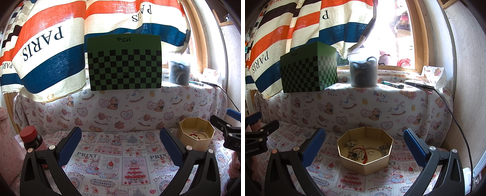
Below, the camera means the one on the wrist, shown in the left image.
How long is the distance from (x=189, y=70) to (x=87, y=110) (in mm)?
342

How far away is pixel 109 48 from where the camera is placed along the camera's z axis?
180 millimetres

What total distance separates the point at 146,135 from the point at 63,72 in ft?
0.918

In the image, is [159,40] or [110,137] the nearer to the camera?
[159,40]

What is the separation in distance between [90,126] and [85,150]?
0.289 ft

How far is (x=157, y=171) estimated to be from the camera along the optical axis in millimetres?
135

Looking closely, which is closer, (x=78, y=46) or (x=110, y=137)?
(x=78, y=46)

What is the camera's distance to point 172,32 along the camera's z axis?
0.649 feet

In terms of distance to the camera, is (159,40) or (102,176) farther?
(159,40)

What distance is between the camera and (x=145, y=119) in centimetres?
26.5

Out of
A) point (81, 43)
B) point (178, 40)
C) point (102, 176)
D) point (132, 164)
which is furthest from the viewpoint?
point (178, 40)

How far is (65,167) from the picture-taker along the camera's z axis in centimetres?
14.0

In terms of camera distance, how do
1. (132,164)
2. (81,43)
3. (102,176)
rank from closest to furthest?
(102,176), (132,164), (81,43)

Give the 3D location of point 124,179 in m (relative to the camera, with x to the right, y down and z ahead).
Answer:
(0.009, 0.148, 0.129)

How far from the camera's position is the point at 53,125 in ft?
0.919

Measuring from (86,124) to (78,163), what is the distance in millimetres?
134

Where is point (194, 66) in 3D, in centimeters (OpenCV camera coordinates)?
(41.2, -18.9, 36.3)

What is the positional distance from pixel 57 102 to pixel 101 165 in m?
0.224

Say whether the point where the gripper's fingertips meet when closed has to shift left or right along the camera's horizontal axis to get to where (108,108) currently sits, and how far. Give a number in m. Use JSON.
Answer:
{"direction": "left", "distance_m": 0.030}

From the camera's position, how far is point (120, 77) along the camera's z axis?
0.204 m

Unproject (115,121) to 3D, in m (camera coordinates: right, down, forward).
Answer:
(-0.015, 0.062, 0.269)

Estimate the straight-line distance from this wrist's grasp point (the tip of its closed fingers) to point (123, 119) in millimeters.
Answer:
137

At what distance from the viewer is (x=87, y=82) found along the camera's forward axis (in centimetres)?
32.2

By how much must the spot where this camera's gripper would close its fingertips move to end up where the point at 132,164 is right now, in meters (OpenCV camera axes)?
(0.027, 0.102, 0.031)

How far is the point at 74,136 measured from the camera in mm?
86

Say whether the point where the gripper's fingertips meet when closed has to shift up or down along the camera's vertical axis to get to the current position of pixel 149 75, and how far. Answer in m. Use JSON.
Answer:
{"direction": "up", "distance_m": 0.092}

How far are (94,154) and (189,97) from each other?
0.318 m
